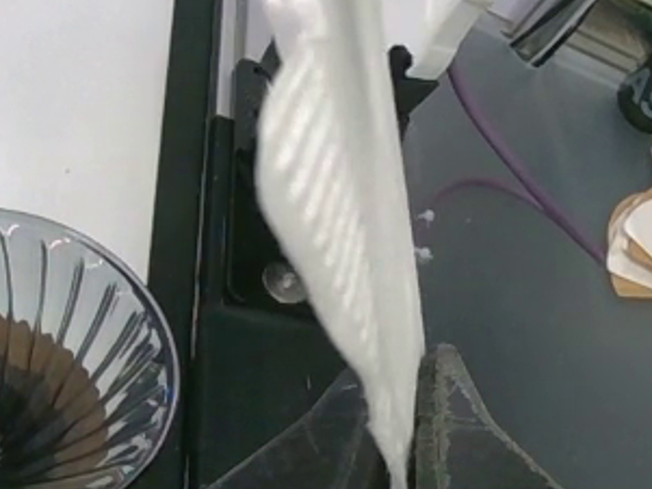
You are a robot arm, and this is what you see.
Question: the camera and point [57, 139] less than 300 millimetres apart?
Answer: No

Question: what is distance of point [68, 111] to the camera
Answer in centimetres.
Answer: 57.4 centimetres

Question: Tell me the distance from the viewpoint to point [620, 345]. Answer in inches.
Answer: 27.4 inches

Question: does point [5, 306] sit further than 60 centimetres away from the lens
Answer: No

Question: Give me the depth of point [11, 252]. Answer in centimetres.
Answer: 32.7 centimetres

